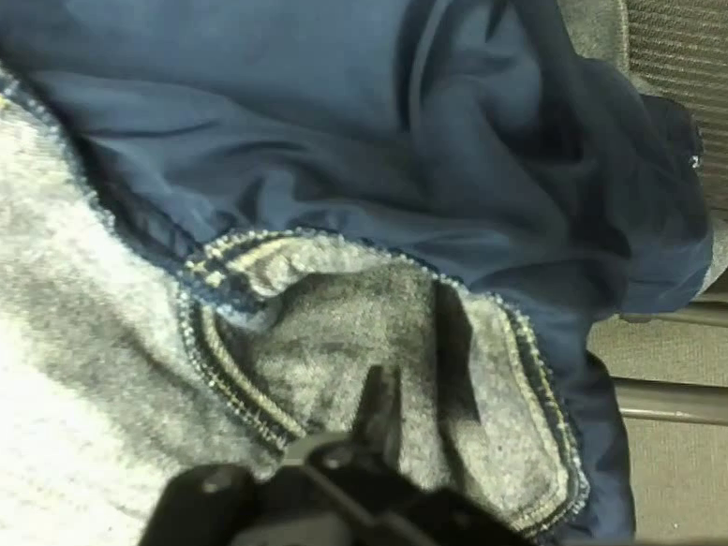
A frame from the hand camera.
Depth order question: does pixel 410,140 come after pixel 503,506 going away from the camera? True or false? Answer: false
Measure how far pixel 271,309 and pixel 328,20 are from each other. I need it in mm. Answer: 84 mm
So how far is pixel 444,163 from pixel 582,172 in mm? Answer: 51 mm
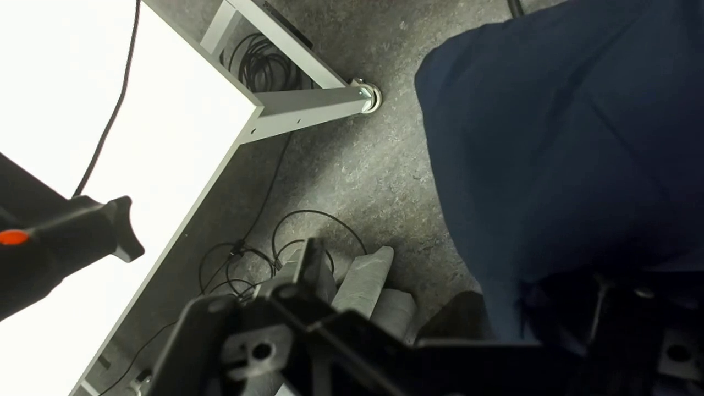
Depth order question: does pixel 83,146 come after pixel 396,166 going away from the camera? True or false? Answer: false
Measure how far pixel 309,82 and pixel 204,179 are from each other. I need it in mm. Answer: 857 mm
So how far is pixel 438,336 from pixel 318,76 in mm? Answer: 811 mm
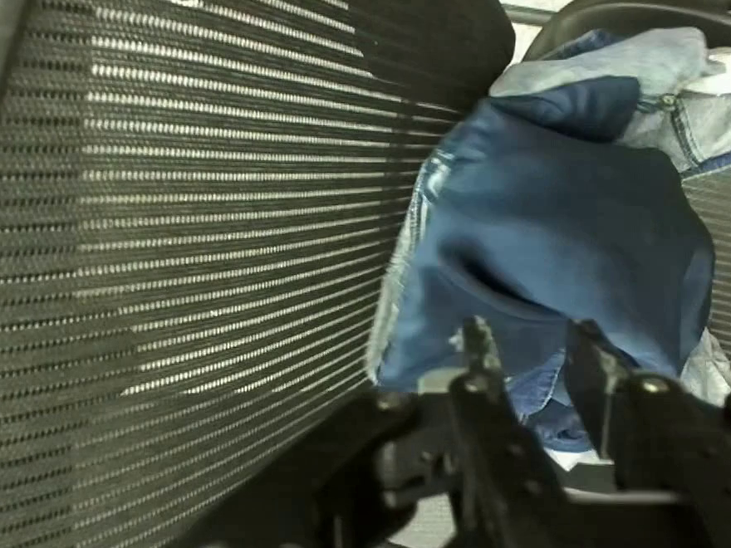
Depth order question: does pixel 263,501 come after pixel 144,359 going away from the camera? True or false? Answer: false
Measure how far pixel 381,141 and pixel 240,330 are from each other. I need it in mm. Answer: 158 mm
So how far is pixel 144,359 from pixel 0,31 in mm? Answer: 154 mm
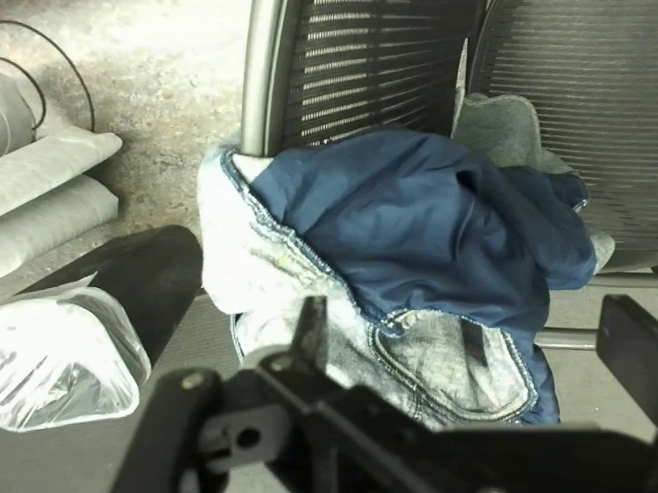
Depth order question: does pixel 471,435 come after pixel 229,107 going away from the camera? True or false? Answer: false
Measure how far pixel 229,107 and pixel 85,114 are from each other. I need it in mm. Answer: 403 mm
So how far is pixel 595,70 from pixel 199,20 in mm? Answer: 931 mm
